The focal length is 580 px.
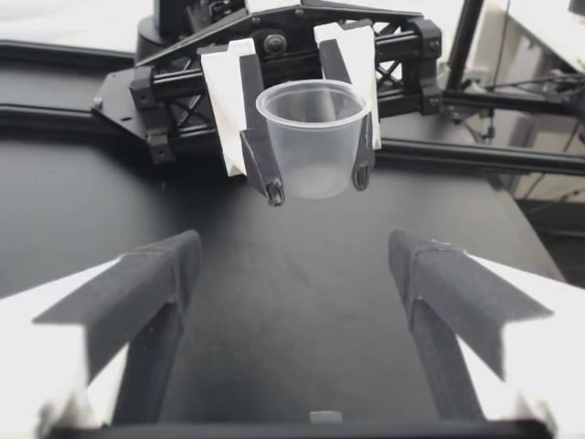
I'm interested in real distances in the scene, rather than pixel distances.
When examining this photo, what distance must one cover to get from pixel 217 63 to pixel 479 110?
39.4 cm

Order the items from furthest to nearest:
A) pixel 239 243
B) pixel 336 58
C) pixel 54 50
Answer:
pixel 54 50, pixel 239 243, pixel 336 58

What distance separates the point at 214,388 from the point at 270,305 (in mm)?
64

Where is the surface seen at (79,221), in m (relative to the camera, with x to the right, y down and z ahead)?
(-0.147, 0.003, 0.369)

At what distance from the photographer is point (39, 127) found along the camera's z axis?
457 millimetres

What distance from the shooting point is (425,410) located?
28.1 cm

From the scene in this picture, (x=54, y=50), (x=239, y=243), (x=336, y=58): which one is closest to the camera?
(x=336, y=58)

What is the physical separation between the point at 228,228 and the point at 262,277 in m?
0.052

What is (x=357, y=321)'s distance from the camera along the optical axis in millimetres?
325

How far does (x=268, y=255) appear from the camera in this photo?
0.363m

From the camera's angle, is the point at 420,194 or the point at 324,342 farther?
the point at 420,194

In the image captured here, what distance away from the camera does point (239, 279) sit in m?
0.342

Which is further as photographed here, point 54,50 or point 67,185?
point 54,50

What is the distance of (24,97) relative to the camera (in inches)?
19.56

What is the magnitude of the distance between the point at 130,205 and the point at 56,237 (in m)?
0.054

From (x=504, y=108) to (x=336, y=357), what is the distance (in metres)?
0.384

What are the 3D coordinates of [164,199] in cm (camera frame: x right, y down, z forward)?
(-10.1, -1.2, 40.1)

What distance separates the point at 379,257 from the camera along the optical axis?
0.376 metres

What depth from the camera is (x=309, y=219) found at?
0.402 m

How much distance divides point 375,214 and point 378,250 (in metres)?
0.041

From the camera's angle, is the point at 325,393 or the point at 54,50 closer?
the point at 325,393

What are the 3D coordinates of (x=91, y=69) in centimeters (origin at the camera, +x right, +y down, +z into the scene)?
(-21.2, -14.3, 56.4)

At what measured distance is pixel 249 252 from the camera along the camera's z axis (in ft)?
1.194
